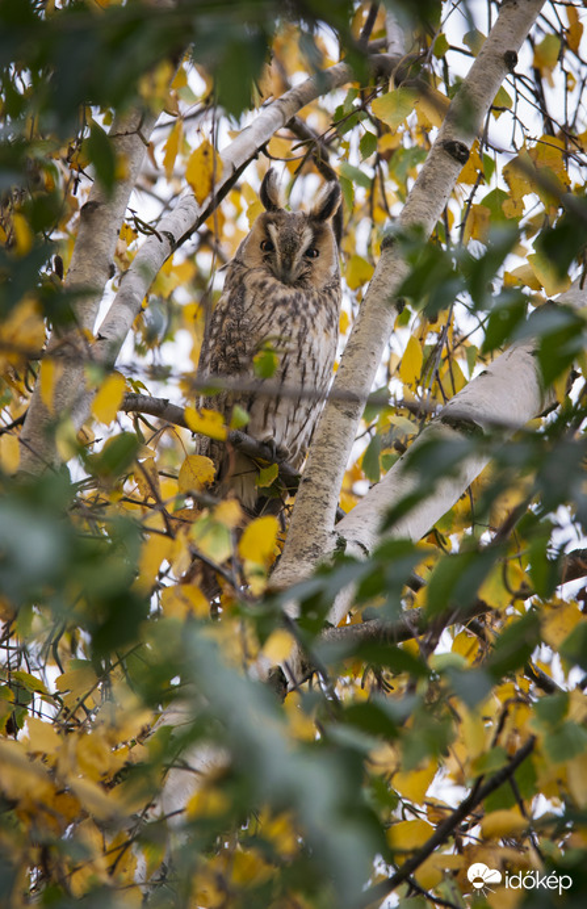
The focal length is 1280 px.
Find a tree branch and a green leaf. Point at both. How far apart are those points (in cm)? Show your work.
Tree branch: pixel (448, 825), depth: about 106.0 cm
Green leaf: pixel (514, 645), depth: about 99.4 cm
Offset across the image: about 16.4 cm
Depth offset = 106.0 - 99.4 = 6.6 cm
Distance = sqrt(offset across the image^2 + depth offset^2) = sqrt(16.4^2 + 6.6^2) = 17.7 cm
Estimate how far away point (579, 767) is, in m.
0.98
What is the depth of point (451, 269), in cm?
100.0
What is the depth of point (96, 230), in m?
1.42
